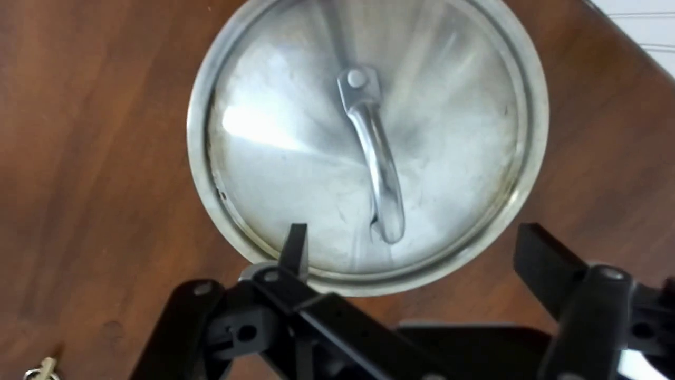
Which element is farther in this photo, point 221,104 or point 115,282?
point 115,282

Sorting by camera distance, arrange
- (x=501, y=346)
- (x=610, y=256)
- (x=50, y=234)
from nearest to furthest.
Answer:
(x=501, y=346)
(x=50, y=234)
(x=610, y=256)

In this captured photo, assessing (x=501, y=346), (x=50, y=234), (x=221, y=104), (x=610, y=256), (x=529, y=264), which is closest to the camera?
(x=501, y=346)

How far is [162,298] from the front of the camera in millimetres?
273

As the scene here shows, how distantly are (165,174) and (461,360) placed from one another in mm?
203

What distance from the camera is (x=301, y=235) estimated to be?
5.67 inches

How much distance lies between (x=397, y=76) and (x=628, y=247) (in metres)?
0.25

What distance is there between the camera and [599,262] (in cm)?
30.6

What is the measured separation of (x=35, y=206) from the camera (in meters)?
0.23

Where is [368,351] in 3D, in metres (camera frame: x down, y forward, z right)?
(0.032, 0.078, 0.006)

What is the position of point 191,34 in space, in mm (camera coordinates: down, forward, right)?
(-81, 198, -76)

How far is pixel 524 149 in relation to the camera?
19.7cm

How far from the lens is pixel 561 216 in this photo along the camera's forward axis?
284mm

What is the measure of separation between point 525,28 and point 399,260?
0.492 ft

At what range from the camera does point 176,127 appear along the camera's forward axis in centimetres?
21.9

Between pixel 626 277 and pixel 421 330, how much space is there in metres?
0.07

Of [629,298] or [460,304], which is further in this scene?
[460,304]

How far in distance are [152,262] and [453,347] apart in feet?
0.75

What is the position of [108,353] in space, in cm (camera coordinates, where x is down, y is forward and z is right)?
(12.2, 29.1, -17.4)

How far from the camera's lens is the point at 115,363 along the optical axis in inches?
11.70

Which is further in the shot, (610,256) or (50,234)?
(610,256)

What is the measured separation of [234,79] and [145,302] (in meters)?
0.18

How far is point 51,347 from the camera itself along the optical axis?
0.28 m
